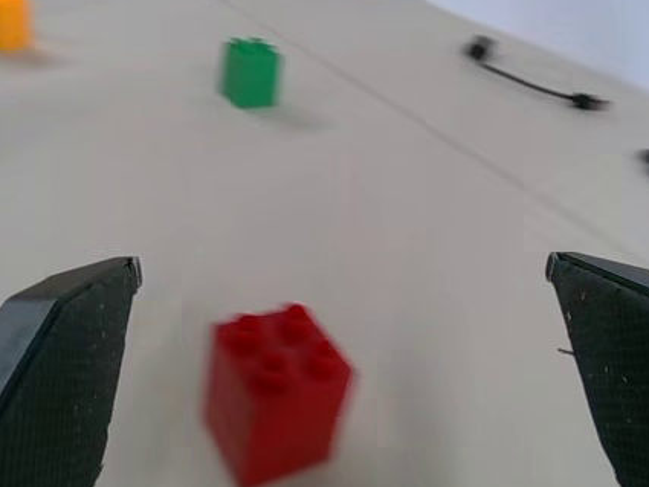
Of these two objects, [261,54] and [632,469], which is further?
[261,54]

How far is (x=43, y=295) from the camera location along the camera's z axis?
0.076 metres

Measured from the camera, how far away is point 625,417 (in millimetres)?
81

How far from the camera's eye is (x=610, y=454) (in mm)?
85

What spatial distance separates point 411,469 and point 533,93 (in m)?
0.504

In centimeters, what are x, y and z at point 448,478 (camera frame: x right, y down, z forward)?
(3.8, 7.2, 18.6)

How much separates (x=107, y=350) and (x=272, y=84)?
36.5cm

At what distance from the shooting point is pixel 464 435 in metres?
0.200

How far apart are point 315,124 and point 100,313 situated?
0.352 m

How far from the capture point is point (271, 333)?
0.175 m

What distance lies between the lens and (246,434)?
16.5cm

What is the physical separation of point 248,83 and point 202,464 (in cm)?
29.8

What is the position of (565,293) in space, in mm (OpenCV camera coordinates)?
(39, 8, 99)

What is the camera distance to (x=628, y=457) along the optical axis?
0.080 meters

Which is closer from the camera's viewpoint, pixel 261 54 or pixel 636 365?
pixel 636 365

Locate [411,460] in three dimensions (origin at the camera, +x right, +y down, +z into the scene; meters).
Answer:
(0.027, 0.068, 0.191)

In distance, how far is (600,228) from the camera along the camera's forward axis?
36.3 cm

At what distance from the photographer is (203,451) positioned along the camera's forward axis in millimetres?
182

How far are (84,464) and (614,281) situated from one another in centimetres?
7.5

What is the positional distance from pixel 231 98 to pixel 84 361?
370 millimetres
